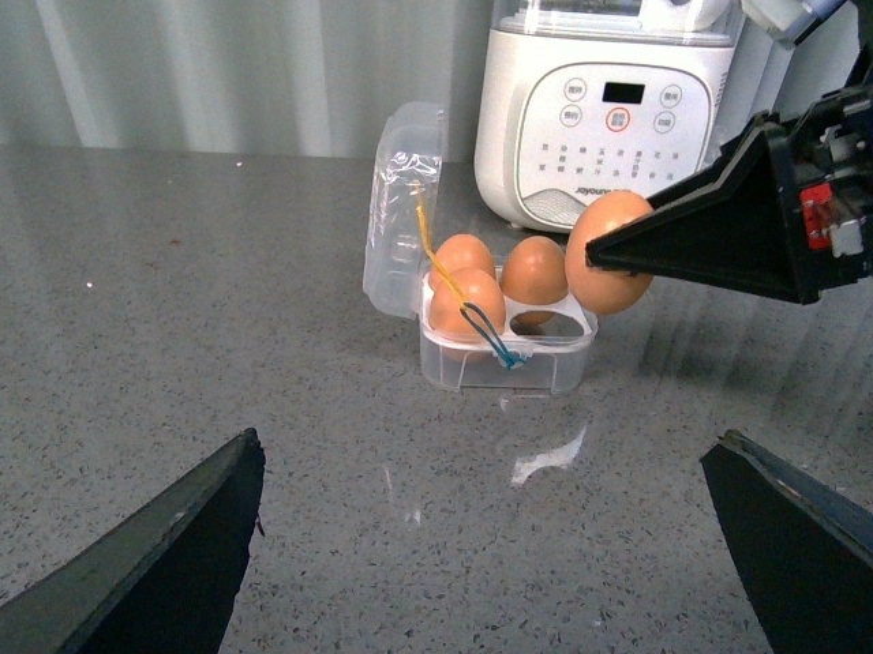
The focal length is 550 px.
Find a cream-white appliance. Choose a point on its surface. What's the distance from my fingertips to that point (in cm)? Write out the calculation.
Where the fingertips would meet: at (483, 450), depth: about 10.2 cm
Cream-white appliance: at (602, 94), depth: about 41.8 cm
Forward = object depth - fingertip depth = 41.8 - 10.2 = 31.6 cm
Right of the fingertips: about 11.9 cm
Down from the fingertips: about -20.8 cm
Distance = sqrt(forward^2 + right^2 + down^2) = sqrt(31.6^2 + 11.9^2 + (-20.8)^2) = 39.7 cm
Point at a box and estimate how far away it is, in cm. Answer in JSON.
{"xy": [553, 348], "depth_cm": 29.3}
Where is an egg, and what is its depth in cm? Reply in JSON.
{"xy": [604, 292], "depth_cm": 25.6}
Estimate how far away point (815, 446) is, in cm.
28.7
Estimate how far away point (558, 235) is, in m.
0.497
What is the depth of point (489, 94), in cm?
47.8
